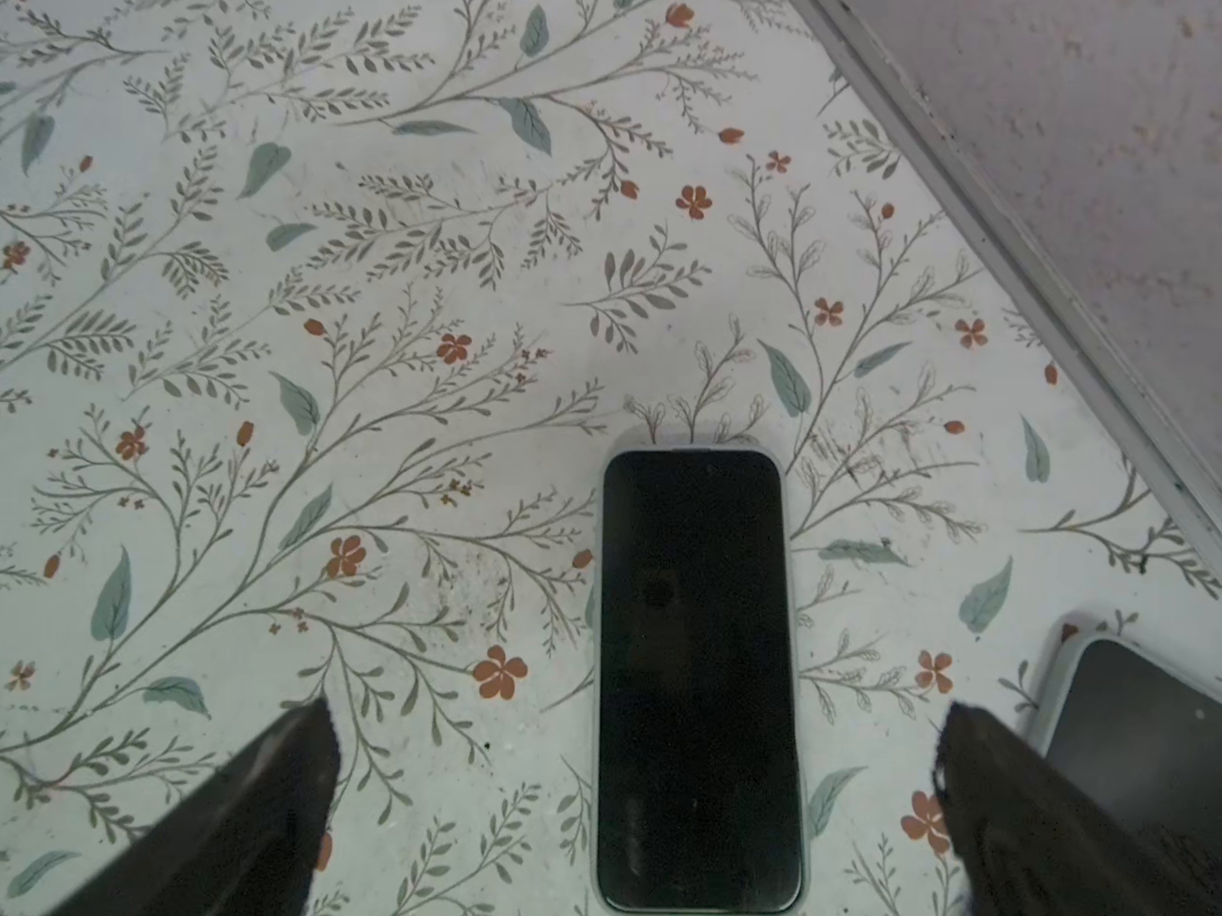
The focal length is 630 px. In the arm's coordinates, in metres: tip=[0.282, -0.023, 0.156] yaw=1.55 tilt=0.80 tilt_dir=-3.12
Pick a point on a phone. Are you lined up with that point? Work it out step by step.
Phone: pixel (697, 680)
Going straight down, the gripper lands at: (654, 669)
Offset right in the picture: about 0.016 m
Offset up in the picture: about -0.004 m
Picture right, in the arm's axes = (cos(yaw), sin(yaw)) = (cos(1.55), sin(1.55)) = (0.021, 1.000)
Picture up, in the arm's axes = (-sin(yaw), cos(yaw)) = (-1.000, 0.021)
Move = offset right * picture right + offset up * picture up = 0.016 * (0.021, 1.000) + (-0.004) * (-1.000, 0.021) = (0.004, 0.016) m
New position = tip + move = (0.282, -0.023) + (0.004, 0.016) = (0.286, -0.007) m
Length of the move = sqrt(0.004^2 + 0.016^2) = 0.016 m
Lined up (within 0.02 m)? 0.016 < 0.02, so yes
